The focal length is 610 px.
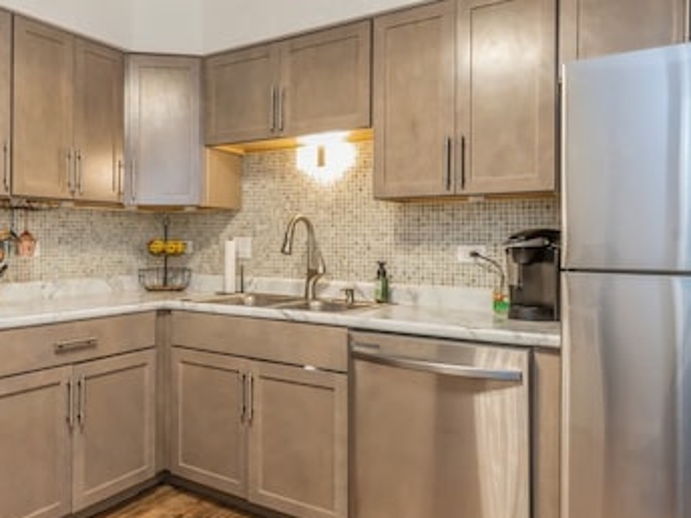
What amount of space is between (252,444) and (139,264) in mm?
1379

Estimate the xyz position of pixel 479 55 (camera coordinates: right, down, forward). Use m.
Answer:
(0.49, -0.77, 2.40)

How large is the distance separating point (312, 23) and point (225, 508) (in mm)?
2220

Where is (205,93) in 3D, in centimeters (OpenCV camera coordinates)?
(-73, -86, 307)

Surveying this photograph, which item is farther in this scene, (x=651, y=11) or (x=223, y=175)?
(x=223, y=175)

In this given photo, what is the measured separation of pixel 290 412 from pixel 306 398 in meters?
0.10

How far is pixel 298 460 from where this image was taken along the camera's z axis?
8.30ft

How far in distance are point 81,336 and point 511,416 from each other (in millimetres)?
1623

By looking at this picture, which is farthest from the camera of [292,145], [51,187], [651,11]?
[292,145]

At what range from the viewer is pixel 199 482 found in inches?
109

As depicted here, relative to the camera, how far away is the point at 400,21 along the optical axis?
2553 millimetres

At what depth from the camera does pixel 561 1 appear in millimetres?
2257

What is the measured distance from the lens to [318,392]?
97.4 inches

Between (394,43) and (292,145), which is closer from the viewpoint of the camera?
(394,43)

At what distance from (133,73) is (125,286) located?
1.18 metres

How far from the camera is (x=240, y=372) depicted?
265cm

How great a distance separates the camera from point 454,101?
2.46 m

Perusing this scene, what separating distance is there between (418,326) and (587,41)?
1.13 meters

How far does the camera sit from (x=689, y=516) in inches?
68.7

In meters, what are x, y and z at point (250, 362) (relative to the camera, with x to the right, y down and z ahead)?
(-0.42, 0.44, 2.62)

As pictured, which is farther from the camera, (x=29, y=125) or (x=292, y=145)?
(x=292, y=145)

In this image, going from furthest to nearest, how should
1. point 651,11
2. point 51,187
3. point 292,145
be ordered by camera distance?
point 292,145 > point 51,187 > point 651,11

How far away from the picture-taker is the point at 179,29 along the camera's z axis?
3.02 meters
